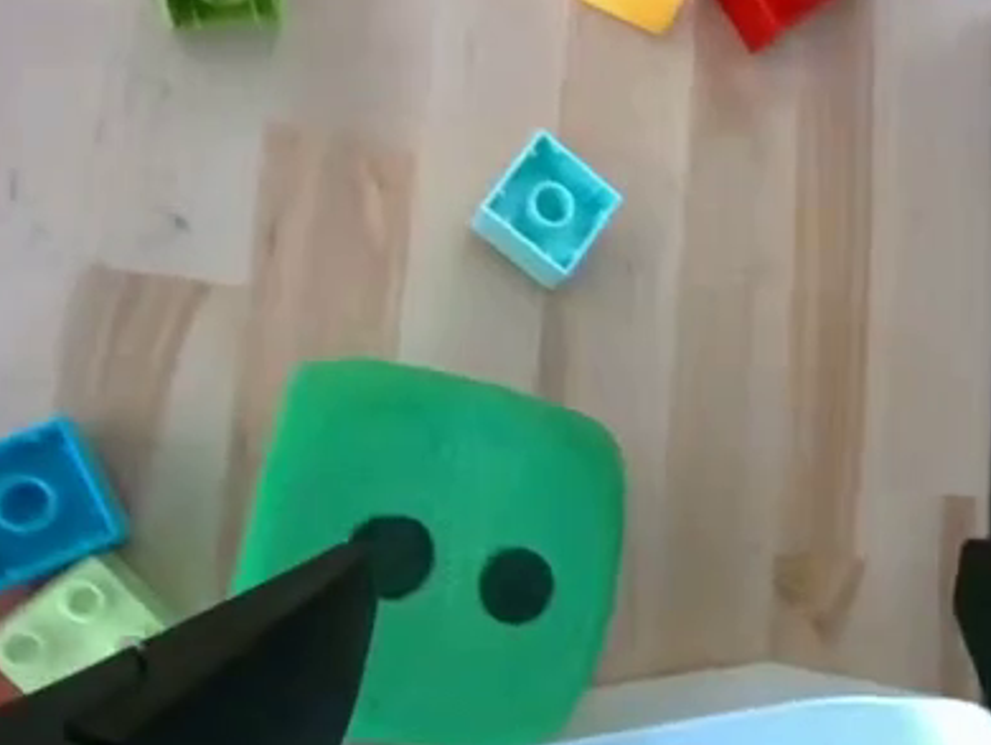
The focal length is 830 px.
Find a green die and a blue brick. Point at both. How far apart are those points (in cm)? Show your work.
Green die: at (435, 469), depth ≈ 17.2 cm
Blue brick: at (24, 502), depth ≈ 19.4 cm
Difference in the image plane ≈ 10.3 cm
Depth difference = 19.4 − 17.2 = 2.2 cm
Total distance = √(difference in the image plane² + depth difference²) = √(10.3² + 2.2²) = 10.5 cm
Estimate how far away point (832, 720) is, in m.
0.255
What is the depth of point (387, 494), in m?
0.169
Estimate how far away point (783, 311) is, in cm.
29.3
